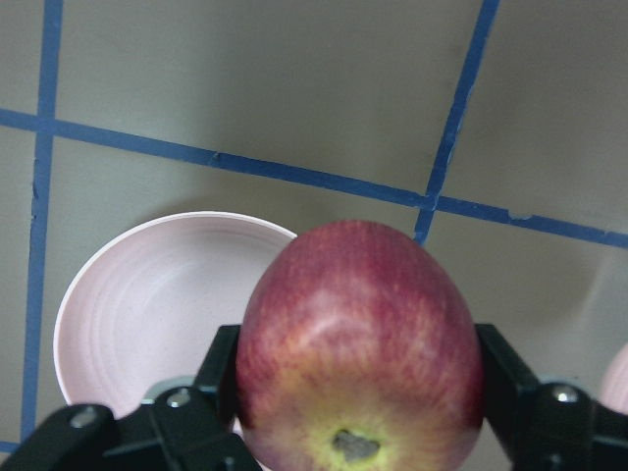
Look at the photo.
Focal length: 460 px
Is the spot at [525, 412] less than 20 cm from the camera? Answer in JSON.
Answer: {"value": true}
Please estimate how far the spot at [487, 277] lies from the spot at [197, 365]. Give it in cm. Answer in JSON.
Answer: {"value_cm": 21.0}
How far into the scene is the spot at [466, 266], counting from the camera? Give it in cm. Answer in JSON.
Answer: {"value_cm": 31.6}
